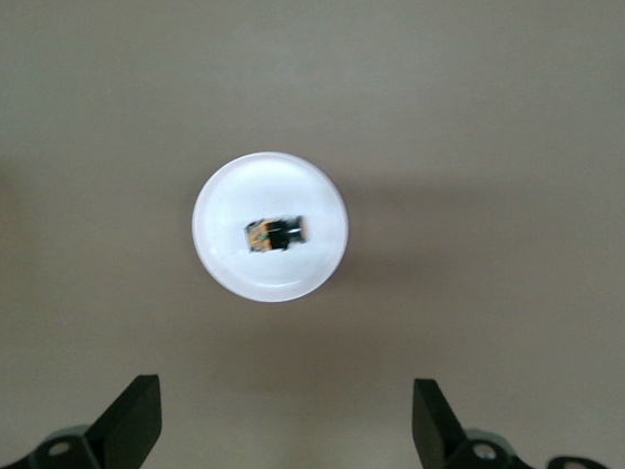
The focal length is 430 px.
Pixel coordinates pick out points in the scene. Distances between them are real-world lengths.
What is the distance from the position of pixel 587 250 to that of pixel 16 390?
79.3 cm

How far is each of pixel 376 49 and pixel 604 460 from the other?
627 millimetres

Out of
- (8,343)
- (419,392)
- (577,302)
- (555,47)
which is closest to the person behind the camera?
(419,392)

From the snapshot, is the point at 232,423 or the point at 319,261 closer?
the point at 319,261

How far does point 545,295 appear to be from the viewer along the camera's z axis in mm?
538

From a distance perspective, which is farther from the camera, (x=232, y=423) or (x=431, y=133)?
(x=232, y=423)

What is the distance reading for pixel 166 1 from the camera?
0.477 m

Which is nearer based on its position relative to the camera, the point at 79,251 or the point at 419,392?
the point at 419,392

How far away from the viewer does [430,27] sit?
46.9cm

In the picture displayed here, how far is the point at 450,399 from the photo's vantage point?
0.580 meters

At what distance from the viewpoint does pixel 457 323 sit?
0.554 meters

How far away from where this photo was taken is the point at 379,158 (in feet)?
1.666

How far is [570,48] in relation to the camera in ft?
1.529

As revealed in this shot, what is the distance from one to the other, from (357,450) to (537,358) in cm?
27.8

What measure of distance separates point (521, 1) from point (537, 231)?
26.0 cm

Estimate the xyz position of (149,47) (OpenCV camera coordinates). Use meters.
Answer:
(-0.185, -0.213, 0.490)

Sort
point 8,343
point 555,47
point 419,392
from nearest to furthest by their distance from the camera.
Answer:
point 419,392
point 555,47
point 8,343

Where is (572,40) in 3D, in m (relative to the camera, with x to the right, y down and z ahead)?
(0.286, -0.213, 0.464)

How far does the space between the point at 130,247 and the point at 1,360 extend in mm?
262

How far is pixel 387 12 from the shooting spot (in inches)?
18.42

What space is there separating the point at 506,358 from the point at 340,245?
26.9 cm

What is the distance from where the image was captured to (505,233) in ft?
1.710

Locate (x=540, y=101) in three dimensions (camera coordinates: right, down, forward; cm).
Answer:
(26.0, -15.1, 48.2)
